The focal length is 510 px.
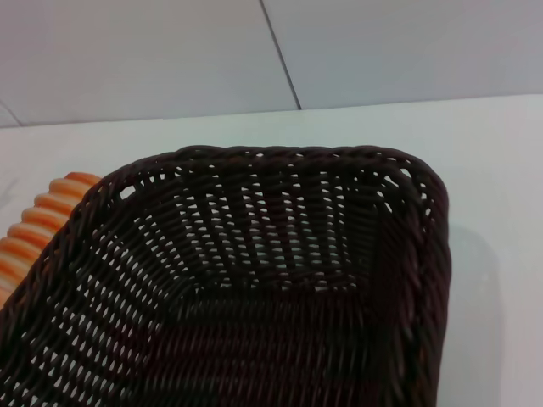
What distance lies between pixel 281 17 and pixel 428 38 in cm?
11.5

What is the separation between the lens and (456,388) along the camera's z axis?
25.7 centimetres

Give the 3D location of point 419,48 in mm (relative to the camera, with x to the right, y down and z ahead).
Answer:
(108, -119, 394)

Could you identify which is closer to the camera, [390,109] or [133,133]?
[390,109]

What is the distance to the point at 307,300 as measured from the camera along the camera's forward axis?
31.7 cm

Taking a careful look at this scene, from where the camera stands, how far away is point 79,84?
1.820ft

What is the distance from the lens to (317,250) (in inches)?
11.96

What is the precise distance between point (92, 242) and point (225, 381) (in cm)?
10.8

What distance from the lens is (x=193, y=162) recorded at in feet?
0.942

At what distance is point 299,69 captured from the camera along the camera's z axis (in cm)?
44.5

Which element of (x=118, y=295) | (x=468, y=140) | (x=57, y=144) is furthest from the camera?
(x=57, y=144)

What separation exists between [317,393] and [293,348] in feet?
0.104

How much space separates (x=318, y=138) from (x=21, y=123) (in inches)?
16.52

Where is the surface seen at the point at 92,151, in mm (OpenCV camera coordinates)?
(-199, -57, 556)

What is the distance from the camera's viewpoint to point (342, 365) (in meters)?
0.280

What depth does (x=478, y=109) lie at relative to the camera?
399 mm

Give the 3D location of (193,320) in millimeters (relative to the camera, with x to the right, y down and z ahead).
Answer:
(-54, 74, 332)

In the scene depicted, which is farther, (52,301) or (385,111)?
(385,111)

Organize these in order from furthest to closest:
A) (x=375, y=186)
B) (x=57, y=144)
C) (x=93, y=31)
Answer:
1. (x=57, y=144)
2. (x=93, y=31)
3. (x=375, y=186)

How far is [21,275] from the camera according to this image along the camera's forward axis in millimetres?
375

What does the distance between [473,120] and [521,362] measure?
0.199 meters

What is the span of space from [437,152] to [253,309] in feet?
0.588

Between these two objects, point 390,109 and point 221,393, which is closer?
point 221,393
